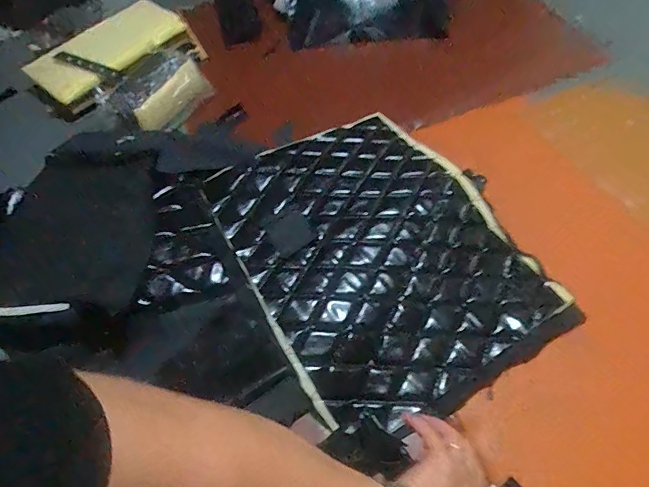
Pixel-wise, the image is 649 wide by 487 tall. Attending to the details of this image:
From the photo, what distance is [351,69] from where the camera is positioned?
109.6 centimetres

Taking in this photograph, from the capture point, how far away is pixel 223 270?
67.8 centimetres

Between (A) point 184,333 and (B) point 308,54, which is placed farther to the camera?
(B) point 308,54

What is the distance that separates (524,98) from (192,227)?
2.368 feet

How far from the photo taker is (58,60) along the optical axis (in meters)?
0.903

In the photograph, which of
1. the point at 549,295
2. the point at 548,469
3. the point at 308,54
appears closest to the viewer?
the point at 548,469

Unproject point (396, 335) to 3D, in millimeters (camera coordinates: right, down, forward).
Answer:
(107, 136, 610)

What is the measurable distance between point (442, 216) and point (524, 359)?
25.7 centimetres

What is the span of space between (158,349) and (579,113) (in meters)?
0.895

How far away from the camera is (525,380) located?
589mm

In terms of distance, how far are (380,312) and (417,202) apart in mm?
211

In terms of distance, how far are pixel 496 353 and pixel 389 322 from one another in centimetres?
16.0

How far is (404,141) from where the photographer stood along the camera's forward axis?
814mm

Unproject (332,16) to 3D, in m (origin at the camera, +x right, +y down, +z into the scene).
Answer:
(0.023, -0.673, 1.218)

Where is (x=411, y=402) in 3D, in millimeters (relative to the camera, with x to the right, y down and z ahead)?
(121, 221, 571)

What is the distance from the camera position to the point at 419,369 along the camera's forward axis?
59.1 centimetres

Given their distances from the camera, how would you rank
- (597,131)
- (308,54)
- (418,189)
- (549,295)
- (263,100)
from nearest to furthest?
(549,295), (418,189), (597,131), (308,54), (263,100)

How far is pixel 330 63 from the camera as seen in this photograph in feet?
3.527

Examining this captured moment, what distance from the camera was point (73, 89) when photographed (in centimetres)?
94.4

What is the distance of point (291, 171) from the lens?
76.8cm

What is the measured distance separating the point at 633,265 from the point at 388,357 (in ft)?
1.451

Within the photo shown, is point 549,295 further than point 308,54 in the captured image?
No

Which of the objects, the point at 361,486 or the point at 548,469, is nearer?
the point at 361,486
